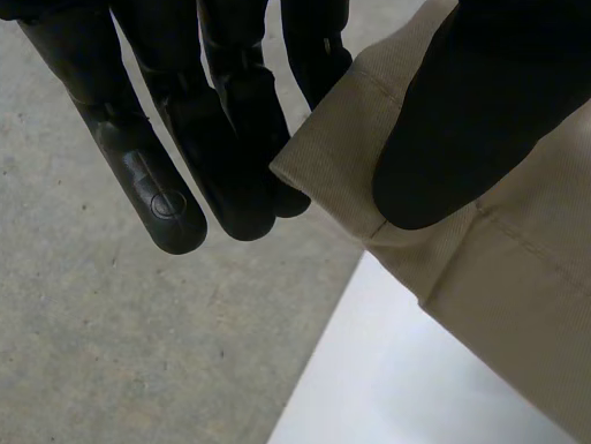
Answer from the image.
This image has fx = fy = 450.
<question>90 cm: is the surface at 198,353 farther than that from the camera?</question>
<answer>No.</answer>
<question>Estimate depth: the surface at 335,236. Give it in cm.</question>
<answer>58.2 cm.</answer>
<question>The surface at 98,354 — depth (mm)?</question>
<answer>493 mm.</answer>
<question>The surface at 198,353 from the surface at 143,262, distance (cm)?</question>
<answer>12.3 cm.</answer>
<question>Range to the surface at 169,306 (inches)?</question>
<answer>20.4 in.</answer>
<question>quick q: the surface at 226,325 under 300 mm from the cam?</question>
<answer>No.</answer>
